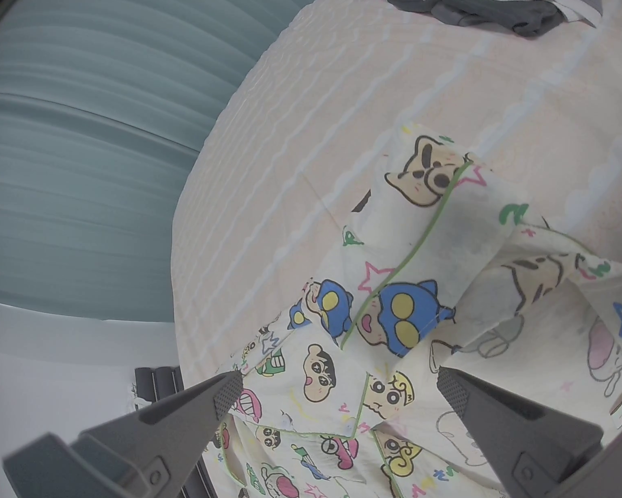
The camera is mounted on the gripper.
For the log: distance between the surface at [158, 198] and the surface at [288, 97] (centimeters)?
122.4
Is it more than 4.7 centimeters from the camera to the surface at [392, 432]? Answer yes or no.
Yes.
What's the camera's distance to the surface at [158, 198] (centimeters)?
116.5
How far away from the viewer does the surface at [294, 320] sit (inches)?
7.3
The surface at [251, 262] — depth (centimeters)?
30.1
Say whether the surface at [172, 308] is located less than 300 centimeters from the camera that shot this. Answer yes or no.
Yes.
